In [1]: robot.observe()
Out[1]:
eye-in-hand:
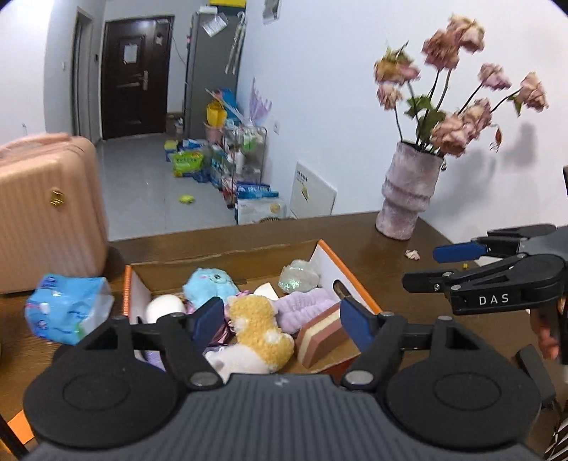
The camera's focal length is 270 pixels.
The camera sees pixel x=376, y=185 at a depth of 1.0 m.
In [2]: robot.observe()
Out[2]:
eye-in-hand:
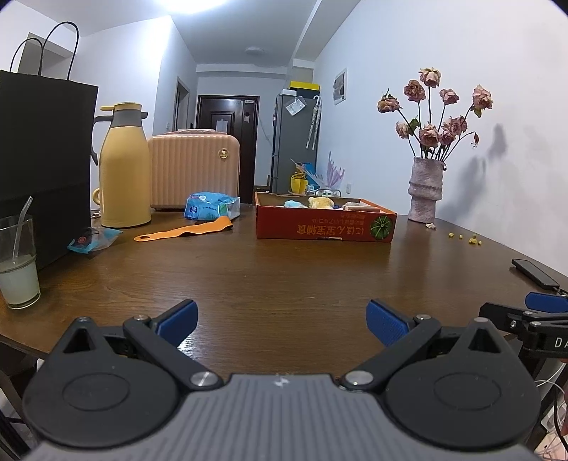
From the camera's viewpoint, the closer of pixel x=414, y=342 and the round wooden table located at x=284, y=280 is pixel x=414, y=342.
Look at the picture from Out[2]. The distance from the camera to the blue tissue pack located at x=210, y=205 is 0.7 m.
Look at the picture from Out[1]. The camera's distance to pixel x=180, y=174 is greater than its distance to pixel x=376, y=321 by 2.4 m.
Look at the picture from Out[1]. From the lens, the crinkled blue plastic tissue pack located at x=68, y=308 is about 0.3 m away.
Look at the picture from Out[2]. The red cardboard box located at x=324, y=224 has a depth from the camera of 0.6 m.
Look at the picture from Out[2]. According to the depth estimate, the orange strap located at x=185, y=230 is 0.6 m from the camera.
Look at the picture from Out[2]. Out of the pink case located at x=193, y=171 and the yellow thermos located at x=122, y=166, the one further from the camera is the pink case.
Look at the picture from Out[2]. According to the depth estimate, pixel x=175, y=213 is 0.7 m from the camera.
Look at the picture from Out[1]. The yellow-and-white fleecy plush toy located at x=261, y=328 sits 0.3 m from the camera.
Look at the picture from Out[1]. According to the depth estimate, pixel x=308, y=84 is 1.3 m from the camera.
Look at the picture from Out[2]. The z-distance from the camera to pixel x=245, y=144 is 4.7 m.
